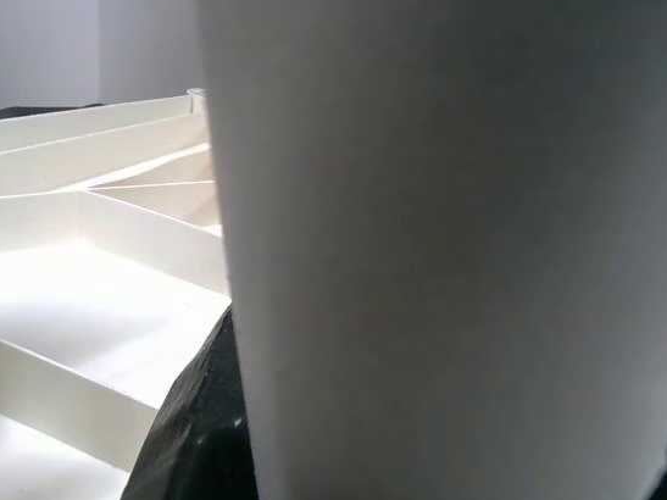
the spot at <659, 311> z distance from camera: 5.9 cm
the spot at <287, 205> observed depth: 5.8 cm
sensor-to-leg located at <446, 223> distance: 5.4 cm
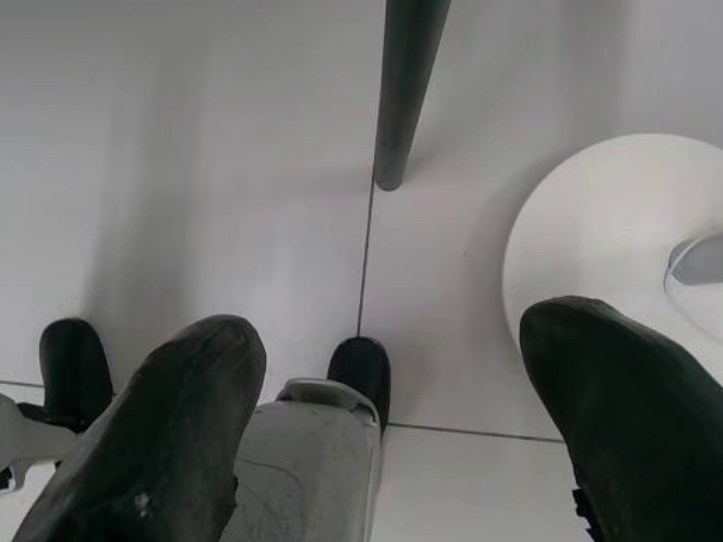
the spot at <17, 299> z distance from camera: 63.2 cm
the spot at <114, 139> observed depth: 65.0 cm
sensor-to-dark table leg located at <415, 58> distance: 28.9 cm
